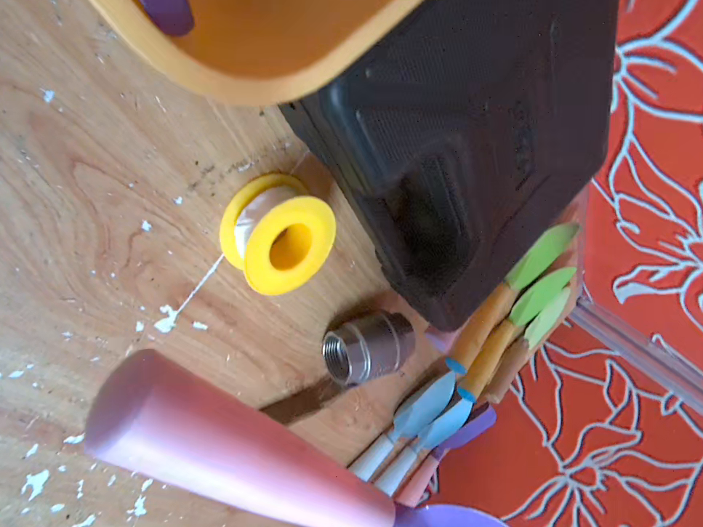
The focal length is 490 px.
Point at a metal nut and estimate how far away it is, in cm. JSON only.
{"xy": [368, 347], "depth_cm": 34.8}
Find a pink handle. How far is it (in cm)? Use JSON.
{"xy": [238, 454], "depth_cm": 13.7}
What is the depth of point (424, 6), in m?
0.19
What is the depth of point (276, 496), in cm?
14.9
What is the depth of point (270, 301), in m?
0.31
